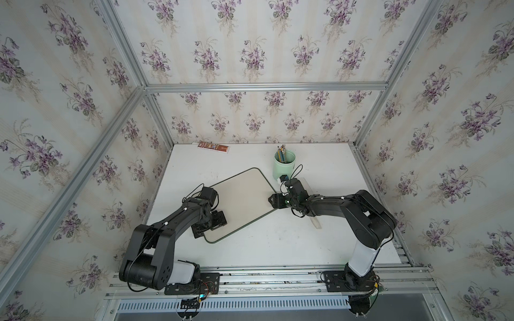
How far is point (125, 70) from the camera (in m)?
0.846
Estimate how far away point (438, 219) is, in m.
0.756
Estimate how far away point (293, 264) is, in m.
0.796
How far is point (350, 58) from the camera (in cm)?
89.8
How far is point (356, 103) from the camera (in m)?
1.075
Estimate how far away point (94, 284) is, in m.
0.683
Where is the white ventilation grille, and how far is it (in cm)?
(121, 306), 70.3 cm
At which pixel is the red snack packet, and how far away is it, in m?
(217, 147), 1.200 m
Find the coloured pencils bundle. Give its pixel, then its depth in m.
(281, 151), 0.953 m
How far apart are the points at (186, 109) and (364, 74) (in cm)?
94.0
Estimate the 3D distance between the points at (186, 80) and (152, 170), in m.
0.513
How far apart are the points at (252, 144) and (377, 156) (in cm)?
73.2
